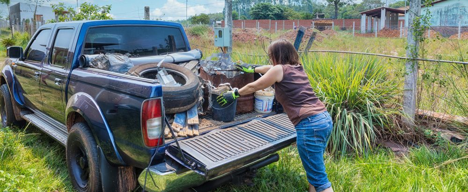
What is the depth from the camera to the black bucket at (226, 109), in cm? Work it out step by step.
Edges: (218, 95), (218, 121)
True size across the view: about 27.3 cm
Size in the image = 121 - 95 = 26 px
Focal length: about 350 px
Distance = focal length * true size / size in the image = 350 * 27.3 / 26 = 367.5 cm
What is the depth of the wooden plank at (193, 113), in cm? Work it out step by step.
Edges: (194, 105), (195, 124)
True size across the view: about 18.8 cm
Size in the image = sqrt((195 - 194)^2 + (124 - 105)^2) = 19 px
Distance = focal length * true size / size in the image = 350 * 18.8 / 19 = 346.3 cm
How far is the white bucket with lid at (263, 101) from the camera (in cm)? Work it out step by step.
Edges: (265, 88), (265, 113)
True size across the view: about 29.0 cm
Size in the image = 113 - 88 = 25 px
Distance = focal length * true size / size in the image = 350 * 29.0 / 25 = 406.0 cm
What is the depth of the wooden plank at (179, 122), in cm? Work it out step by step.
Edges: (182, 112), (178, 132)
True size across the view: about 19.2 cm
Size in the image = sqrt((182 - 178)^2 + (132 - 112)^2) = 20 px
Distance = focal length * true size / size in the image = 350 * 19.2 / 20 = 336.0 cm
